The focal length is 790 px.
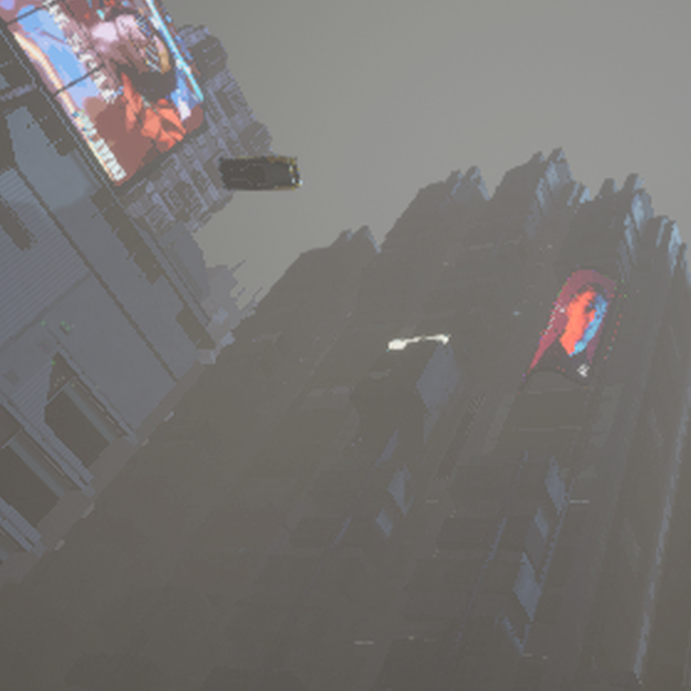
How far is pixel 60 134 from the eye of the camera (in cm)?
6937

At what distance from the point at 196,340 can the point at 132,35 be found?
87.5 feet

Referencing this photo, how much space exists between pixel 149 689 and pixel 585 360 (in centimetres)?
3972

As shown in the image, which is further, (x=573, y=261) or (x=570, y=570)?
(x=573, y=261)

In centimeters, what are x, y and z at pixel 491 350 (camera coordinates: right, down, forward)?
(1359, 55, 7112)

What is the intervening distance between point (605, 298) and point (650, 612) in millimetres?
28120

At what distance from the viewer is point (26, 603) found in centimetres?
6595

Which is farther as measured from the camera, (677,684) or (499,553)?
(499,553)

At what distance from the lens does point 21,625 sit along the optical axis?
63.8 m

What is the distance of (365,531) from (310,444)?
1751 cm

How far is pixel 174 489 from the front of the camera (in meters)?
73.0

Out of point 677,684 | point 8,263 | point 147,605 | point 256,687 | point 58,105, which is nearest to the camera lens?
point 677,684

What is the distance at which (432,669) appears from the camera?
42114 mm

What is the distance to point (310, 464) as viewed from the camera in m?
68.4

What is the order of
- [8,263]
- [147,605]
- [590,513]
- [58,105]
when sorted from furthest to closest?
[58,105]
[8,263]
[147,605]
[590,513]

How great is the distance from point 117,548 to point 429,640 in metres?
33.1

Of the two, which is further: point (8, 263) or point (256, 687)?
point (8, 263)

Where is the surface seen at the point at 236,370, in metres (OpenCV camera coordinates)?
(-9.96, 2.73, 82.10)

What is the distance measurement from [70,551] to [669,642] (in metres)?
47.7

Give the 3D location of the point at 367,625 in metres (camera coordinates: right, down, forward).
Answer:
(1.69, 18.42, 51.50)

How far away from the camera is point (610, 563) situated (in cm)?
4889

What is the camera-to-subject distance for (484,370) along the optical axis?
227 feet

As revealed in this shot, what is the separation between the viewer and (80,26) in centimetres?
7166
